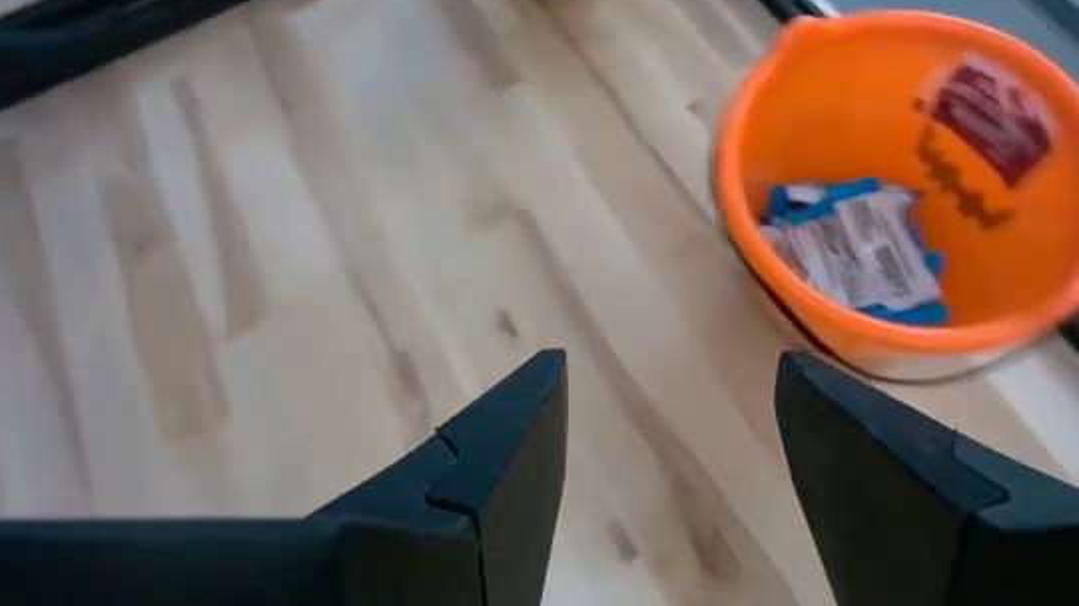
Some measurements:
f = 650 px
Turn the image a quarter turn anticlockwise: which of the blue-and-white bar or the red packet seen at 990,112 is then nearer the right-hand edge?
The blue-and-white bar
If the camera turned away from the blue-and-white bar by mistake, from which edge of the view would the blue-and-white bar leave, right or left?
Right
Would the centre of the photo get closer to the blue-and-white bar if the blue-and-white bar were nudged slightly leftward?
Yes
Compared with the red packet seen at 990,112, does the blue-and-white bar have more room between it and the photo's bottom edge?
No
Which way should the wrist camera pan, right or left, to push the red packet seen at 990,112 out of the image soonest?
Left
